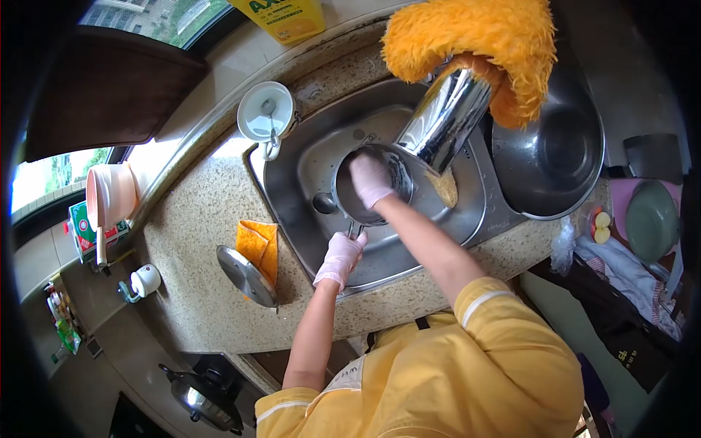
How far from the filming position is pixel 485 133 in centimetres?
47.3

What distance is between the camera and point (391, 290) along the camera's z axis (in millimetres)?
447

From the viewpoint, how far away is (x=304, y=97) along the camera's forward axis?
1.155 ft

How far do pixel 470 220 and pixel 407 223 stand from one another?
173 millimetres

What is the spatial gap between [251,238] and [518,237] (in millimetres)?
568

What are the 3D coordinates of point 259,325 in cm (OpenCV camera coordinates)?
(-26.5, 27.6, 53.5)

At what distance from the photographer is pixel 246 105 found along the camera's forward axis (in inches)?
12.13

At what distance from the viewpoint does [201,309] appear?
22.23 inches

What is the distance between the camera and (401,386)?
192 millimetres

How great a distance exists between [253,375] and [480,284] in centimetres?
85.0

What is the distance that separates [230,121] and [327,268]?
34.7 cm

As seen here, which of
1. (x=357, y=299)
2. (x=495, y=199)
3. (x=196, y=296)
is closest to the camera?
(x=495, y=199)

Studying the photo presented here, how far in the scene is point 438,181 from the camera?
1.698 ft

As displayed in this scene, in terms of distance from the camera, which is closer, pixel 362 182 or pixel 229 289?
pixel 362 182

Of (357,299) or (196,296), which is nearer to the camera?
(357,299)

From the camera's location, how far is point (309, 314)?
1.183ft

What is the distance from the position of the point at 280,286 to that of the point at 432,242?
346mm

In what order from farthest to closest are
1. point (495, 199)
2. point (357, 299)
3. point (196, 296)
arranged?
point (196, 296) → point (357, 299) → point (495, 199)

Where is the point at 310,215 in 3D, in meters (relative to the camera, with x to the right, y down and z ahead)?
(-0.124, -0.027, 0.612)

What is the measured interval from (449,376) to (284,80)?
47.7cm

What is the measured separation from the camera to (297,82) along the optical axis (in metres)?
0.344

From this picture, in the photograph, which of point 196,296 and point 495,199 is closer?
point 495,199

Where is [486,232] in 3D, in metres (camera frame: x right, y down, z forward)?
(0.269, 0.014, 0.403)
